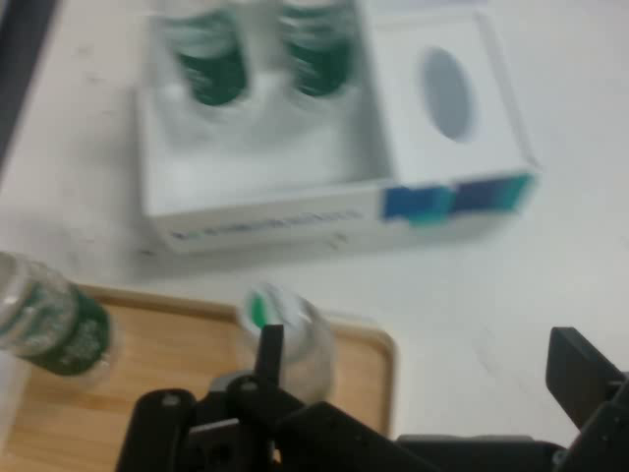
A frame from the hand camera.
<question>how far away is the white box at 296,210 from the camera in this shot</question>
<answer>Around 45.4 centimetres</answer>
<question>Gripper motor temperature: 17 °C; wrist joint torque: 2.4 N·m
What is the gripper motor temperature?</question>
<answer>17 °C</answer>
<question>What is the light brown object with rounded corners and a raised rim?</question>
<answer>A wooden tray</answer>
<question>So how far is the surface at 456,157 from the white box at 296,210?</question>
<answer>Around 12.9 centimetres</answer>
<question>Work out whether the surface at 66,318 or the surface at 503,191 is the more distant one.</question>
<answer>The surface at 503,191</answer>
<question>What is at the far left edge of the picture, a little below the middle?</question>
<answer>A clear container with a green label</answer>
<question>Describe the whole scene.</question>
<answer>The blurry photo looks down on a white surface with an open white box holding two clear containers with green labels. Below it is a wooden tray, with another green-labelled container at the left and a clear one with a bit of green near the middle. Black gripper parts reach in from the bottom and right edges.</answer>
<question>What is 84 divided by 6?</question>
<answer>14</answer>
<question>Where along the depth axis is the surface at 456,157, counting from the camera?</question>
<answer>Around 45.4 centimetres</answer>
